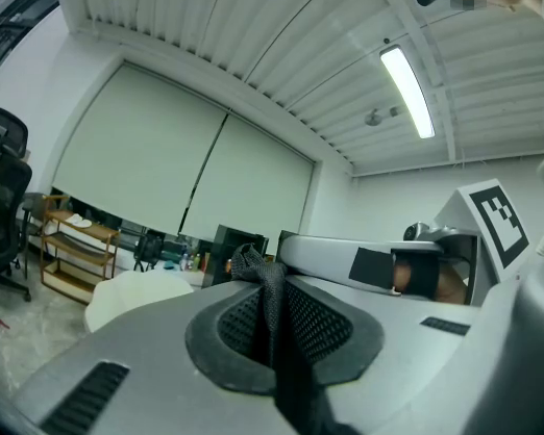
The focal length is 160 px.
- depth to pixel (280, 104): 1848 mm
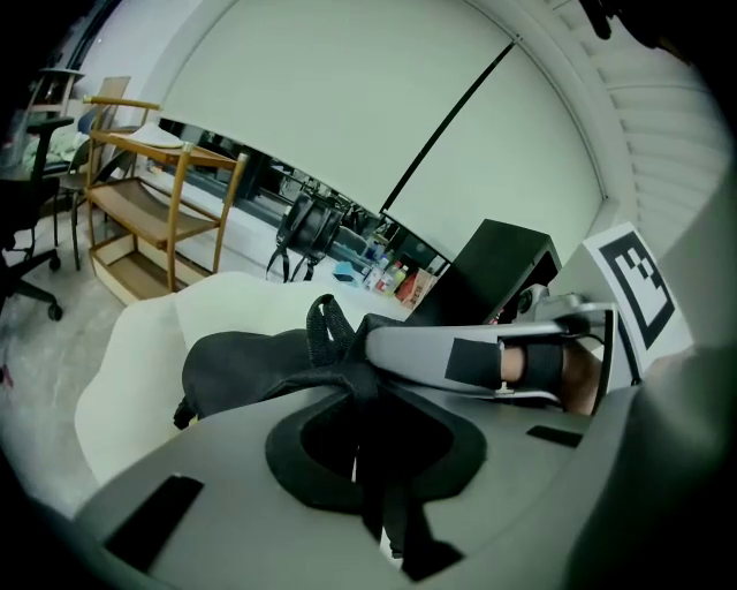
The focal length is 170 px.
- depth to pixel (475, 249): 654 mm
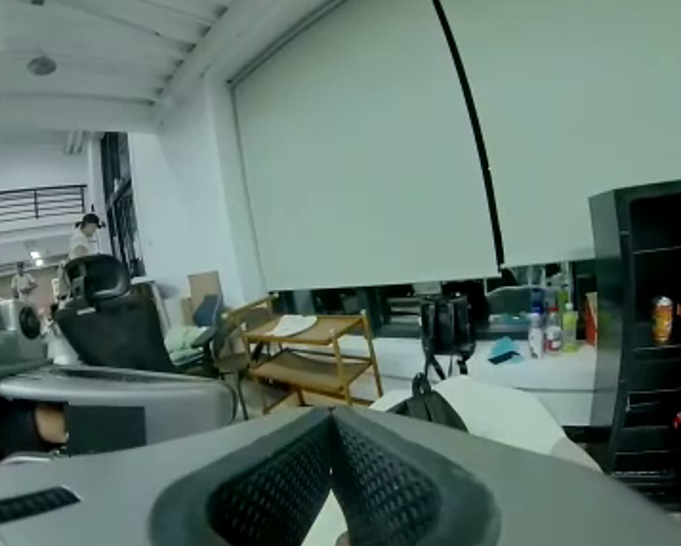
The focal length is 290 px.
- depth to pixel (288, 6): 1345 mm
